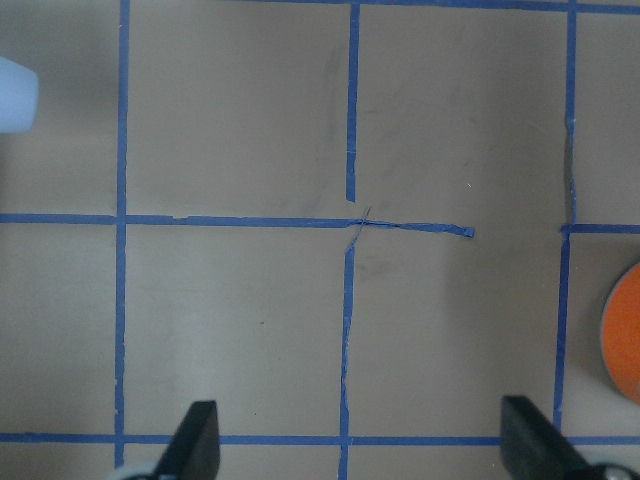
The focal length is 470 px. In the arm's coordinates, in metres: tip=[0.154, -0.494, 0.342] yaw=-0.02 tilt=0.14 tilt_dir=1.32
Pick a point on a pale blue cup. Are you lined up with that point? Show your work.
Pale blue cup: pixel (18, 82)
Spot straight below the gripper: (324, 301)
Gap right in the picture ≈ -0.269 m
Gap up in the picture ≈ 0.208 m
Picture right, in the arm's axes = (cos(yaw), sin(yaw)) = (cos(-0.02), sin(-0.02)) = (1.000, -0.020)
Picture up, in the arm's axes = (-sin(yaw), cos(yaw)) = (0.020, 1.000)
Move = gap right × picture right + gap up × picture up = -0.269 × (1.000, -0.020) + 0.208 × (0.020, 1.000) = (-0.265, 0.213) m
Goal = tip + move = (0.154, -0.494) + (-0.265, 0.213) = (-0.111, -0.281) m
Distance to move = √((-0.265)² + 0.213²) = 0.340 m
Lined up (within 0.02 m)? 0.340 ≥ 0.02, so no
